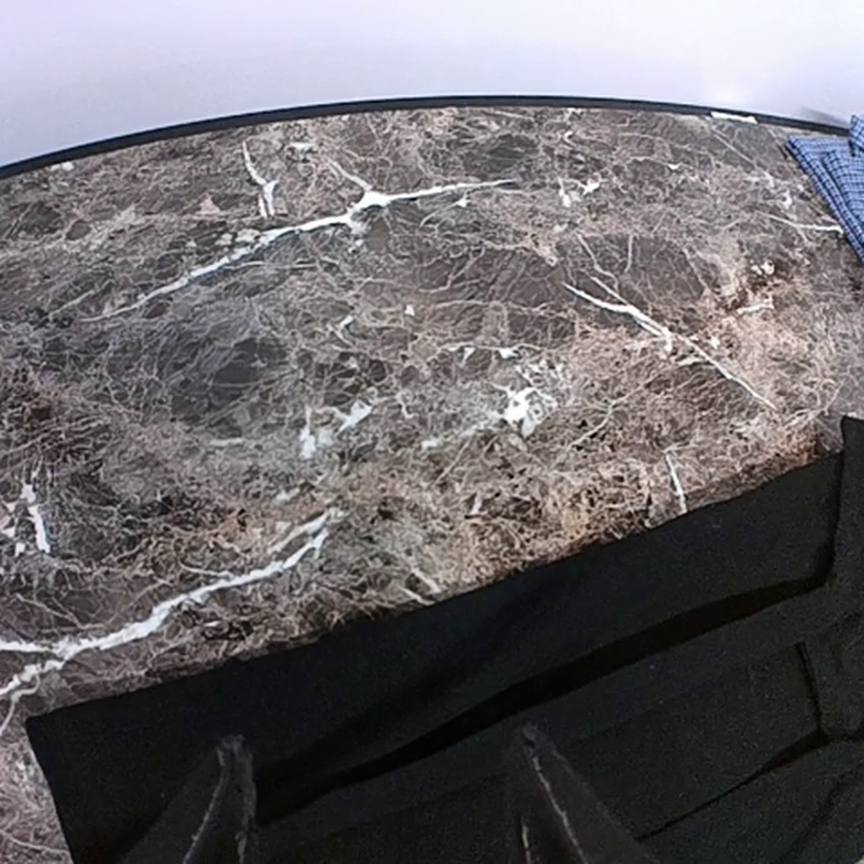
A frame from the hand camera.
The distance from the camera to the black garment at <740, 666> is 11.4 inches.
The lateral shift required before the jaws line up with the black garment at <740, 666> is 8.2 inches to the right.
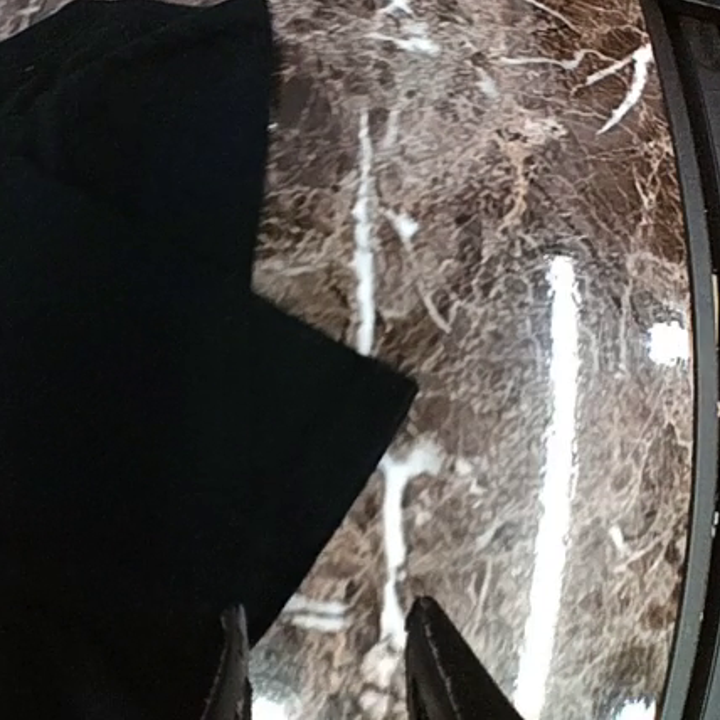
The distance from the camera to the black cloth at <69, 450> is 6.7 inches.
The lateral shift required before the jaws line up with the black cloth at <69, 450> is 3.2 inches to the left.
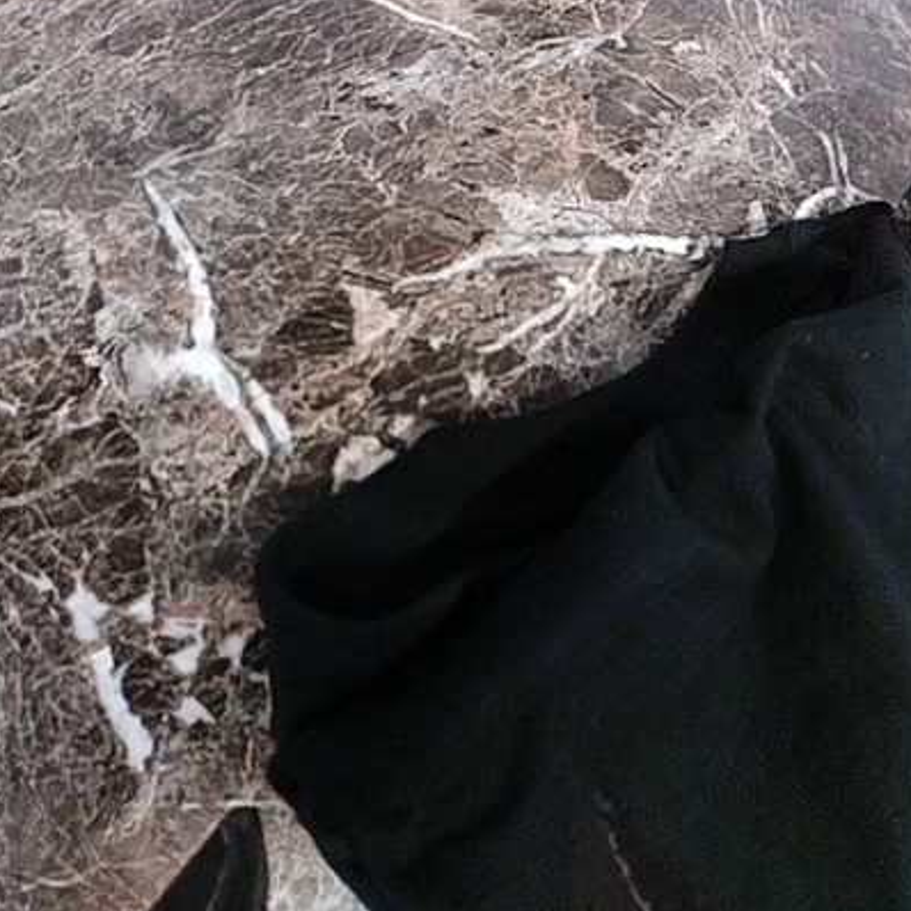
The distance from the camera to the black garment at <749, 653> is 6.4 inches.
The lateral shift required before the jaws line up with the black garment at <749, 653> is 3.0 inches to the right.
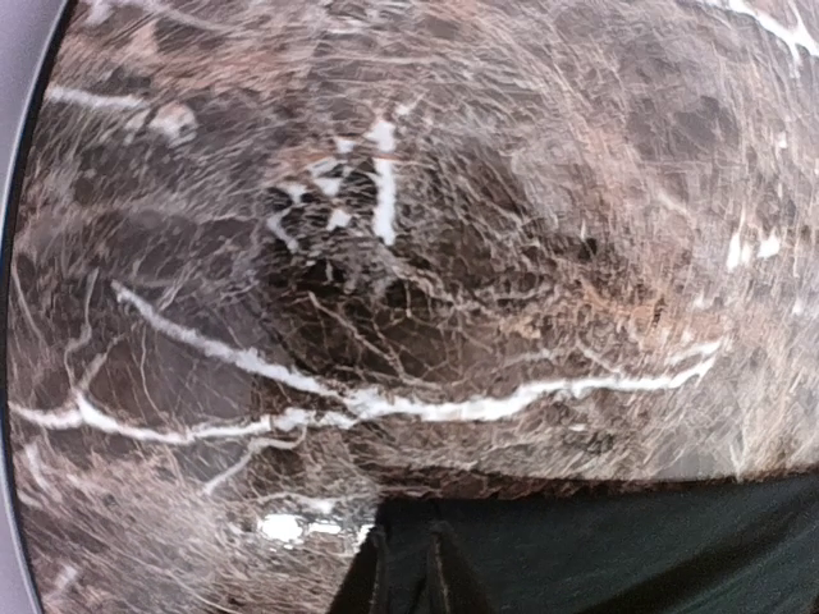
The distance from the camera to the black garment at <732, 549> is 6.3 inches.
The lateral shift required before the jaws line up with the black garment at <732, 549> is 6.8 inches to the right.
